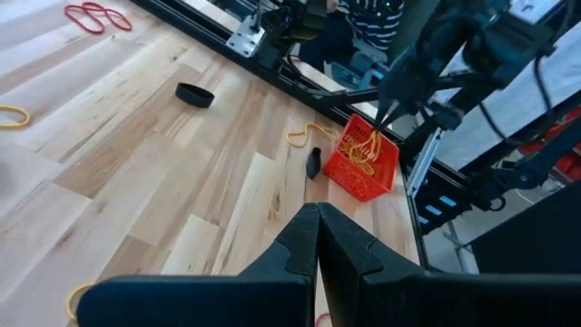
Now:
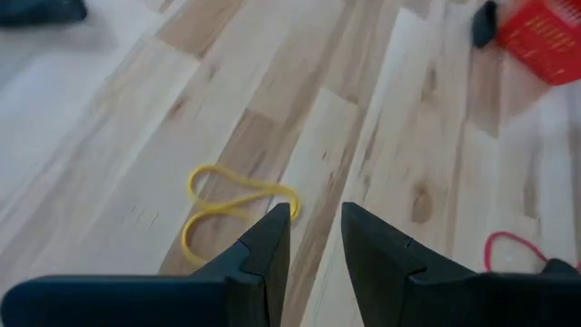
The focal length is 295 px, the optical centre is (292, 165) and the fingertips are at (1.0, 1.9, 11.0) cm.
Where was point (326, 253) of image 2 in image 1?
out of view
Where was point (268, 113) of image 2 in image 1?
[144, 238]
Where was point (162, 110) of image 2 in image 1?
[50, 242]
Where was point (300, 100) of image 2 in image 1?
[173, 226]
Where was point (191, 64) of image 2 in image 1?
[82, 202]
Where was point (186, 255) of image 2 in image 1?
out of view
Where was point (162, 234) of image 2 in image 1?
out of view
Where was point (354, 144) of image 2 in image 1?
[214, 257]
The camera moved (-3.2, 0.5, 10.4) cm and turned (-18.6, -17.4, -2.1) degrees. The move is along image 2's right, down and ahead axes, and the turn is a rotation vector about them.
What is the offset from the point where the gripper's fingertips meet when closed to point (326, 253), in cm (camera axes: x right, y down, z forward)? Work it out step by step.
In image 1: out of view, so can't triangulate
Depth ≈ 19.3 cm
Right of the camera = (x − centre x) × depth ÷ focal length = (326 − 292) × 19.3 ÷ 295 = 2.2 cm
Down from the camera = (y − centre y) × depth ÷ focal length = (253 − 165) × 19.3 ÷ 295 = 5.8 cm
From the fingertips = (right, down, depth) − fingertips = (2.2, 5.8, 19.3) − (1.0, 1.9, 11.0) = (1.2, 3.9, 8.3) cm
Between the fingers? no
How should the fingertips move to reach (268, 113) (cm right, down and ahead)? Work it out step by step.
In image 1: (144, 238)
Lens distortion: small
Corrected for the turn = (144, 238) rotated by (18.6, 17.4, 2.1) degrees = (246, 135)
Shift in x = 246 − 268 = -22 px
Pixels from centre = 246 − 292 = -46 px
Depth = (focal length × move right − pixels from centre × move ahead) ÷ shift = (295 × (-3.2) − (-46) × 10.4) ÷ (-22) = (-944 − (-478.4)) ÷ (-22) = -465.6 ÷ (-22) = 21.2 cm
Right of the camera = (x − centre x) × depth ÷ focal length = (268 − 292) × 21.2 ÷ 295 = -1.7 cm
Down from the camera = (y − centre y) × depth ÷ focal length = (113 − 165) × 21.2 ÷ 295 = -3.7 cm
From the fingertips = (right, down, depth) − fingertips = (-1.7, -3.7, 21.2) − (1.0, 1.9, 11.0) = (-2.7, -5.6, 10.2) cm
Between the fingers? no
